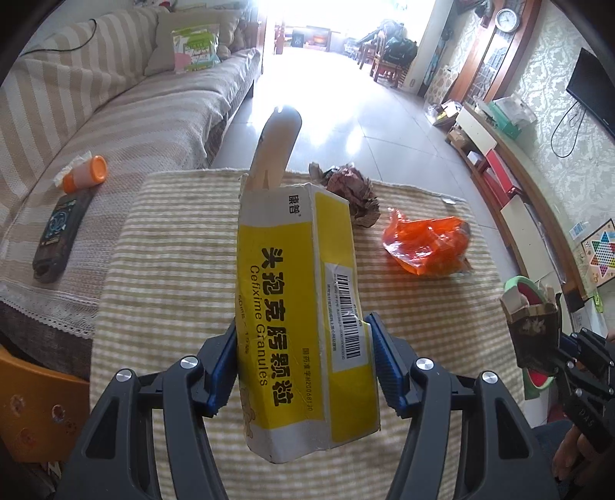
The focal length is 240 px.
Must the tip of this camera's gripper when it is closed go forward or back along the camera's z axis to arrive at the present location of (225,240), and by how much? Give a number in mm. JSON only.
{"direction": "forward", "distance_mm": 110}

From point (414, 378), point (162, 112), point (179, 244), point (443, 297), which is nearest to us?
point (414, 378)

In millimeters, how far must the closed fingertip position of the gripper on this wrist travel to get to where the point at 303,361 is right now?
48

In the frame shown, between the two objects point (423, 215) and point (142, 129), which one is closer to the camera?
point (423, 215)

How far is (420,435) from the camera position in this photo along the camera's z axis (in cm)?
4.3

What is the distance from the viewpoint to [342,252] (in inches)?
4.12

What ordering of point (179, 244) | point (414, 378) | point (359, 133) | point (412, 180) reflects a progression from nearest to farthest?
point (414, 378), point (179, 244), point (412, 180), point (359, 133)

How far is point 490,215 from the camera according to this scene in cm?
112.3

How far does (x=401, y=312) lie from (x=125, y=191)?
474mm

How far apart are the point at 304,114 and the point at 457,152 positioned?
123.1 cm

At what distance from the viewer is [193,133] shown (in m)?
0.467

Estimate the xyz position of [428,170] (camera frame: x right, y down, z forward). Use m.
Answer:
(0.712, -0.528, 1.205)

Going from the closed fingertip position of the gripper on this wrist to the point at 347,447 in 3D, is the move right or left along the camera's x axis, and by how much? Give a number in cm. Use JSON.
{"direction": "right", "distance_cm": 3.5}

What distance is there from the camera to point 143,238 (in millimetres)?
224

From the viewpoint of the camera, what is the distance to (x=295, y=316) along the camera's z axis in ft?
0.288

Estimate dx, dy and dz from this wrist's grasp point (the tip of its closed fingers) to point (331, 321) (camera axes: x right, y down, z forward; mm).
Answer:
(9, -10, -40)

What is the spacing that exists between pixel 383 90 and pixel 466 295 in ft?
8.449

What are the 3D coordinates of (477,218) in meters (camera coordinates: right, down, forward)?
(0.963, -0.230, 1.074)

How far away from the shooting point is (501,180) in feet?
3.181

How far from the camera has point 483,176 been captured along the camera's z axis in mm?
1165

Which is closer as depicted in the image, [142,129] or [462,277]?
[462,277]

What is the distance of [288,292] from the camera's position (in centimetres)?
9.0

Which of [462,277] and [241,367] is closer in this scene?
[241,367]

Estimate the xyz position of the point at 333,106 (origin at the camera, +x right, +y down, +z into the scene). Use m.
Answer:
(0.180, -1.100, 1.441)

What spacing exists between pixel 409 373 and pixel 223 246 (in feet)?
0.701

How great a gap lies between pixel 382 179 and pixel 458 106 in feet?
4.919

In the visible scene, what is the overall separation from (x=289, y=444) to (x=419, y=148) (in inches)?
66.19
